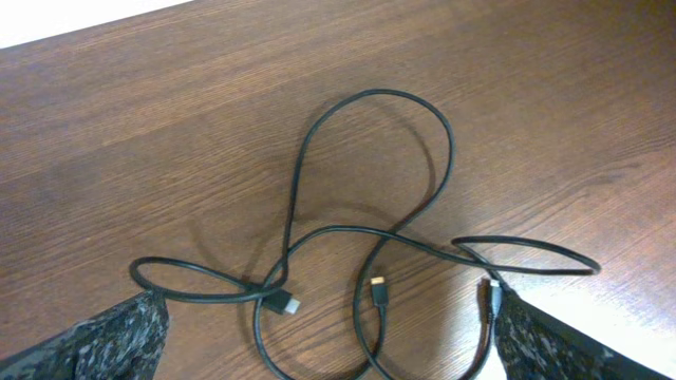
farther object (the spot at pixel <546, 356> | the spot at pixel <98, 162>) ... The spot at pixel <98, 162>
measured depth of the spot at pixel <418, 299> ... 0.35m
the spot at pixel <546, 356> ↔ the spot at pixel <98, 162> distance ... 0.39m
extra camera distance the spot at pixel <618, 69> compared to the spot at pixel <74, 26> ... 0.11m
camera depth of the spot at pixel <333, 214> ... 0.36m
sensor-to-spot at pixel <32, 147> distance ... 0.33m
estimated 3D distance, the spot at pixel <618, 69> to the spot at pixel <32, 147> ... 0.73m
